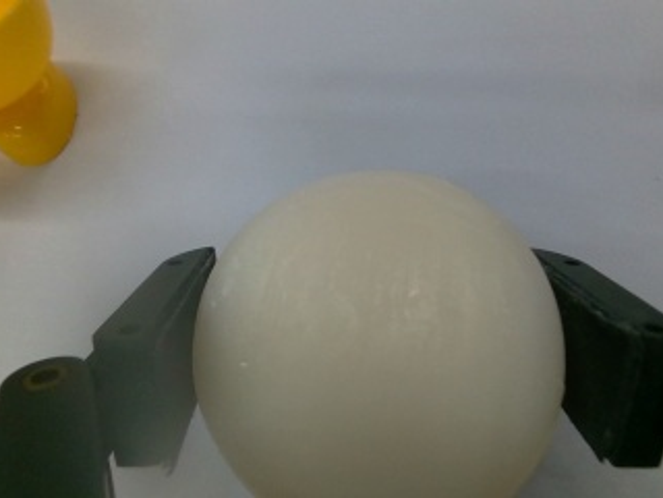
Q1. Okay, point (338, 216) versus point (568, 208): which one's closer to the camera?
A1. point (338, 216)

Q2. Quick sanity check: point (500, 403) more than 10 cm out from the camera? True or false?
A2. false

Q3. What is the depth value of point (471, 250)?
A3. approximately 7.5 cm

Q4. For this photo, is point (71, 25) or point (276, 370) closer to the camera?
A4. point (276, 370)

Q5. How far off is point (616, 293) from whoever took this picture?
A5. approximately 7.7 cm

